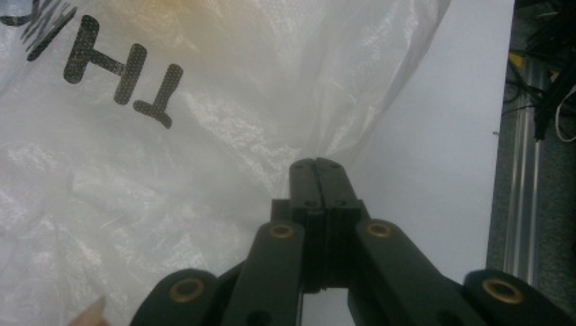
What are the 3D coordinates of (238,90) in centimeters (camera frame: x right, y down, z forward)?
(-2.9, -4.3, 17.4)

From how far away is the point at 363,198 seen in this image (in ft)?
0.505

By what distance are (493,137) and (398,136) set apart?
59mm

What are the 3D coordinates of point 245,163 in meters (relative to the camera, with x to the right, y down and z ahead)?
(-0.024, 0.000, 0.167)

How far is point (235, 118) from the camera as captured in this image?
17.2 centimetres

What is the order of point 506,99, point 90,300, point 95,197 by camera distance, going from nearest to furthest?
point 90,300 → point 95,197 → point 506,99

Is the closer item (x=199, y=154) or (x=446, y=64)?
(x=199, y=154)

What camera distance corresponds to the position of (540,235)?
32.99 inches

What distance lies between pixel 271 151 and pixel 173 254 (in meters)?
0.073

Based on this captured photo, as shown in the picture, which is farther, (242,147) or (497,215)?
(497,215)

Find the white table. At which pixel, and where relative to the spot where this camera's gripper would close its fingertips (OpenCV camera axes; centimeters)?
(448, 136), offset (8.5, -2.2, 5.9)

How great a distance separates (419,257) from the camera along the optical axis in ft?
0.203

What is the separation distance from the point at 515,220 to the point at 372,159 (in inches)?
36.77

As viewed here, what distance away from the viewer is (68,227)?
0.471ft

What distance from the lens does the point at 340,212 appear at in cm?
8.0

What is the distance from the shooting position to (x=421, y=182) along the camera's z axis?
0.526 feet

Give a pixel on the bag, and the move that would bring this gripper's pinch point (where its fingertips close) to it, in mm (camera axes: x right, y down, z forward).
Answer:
(204, 102), offset (-58, -42, 61)

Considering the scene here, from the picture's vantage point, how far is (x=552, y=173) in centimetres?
90.4

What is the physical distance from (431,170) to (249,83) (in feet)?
0.378
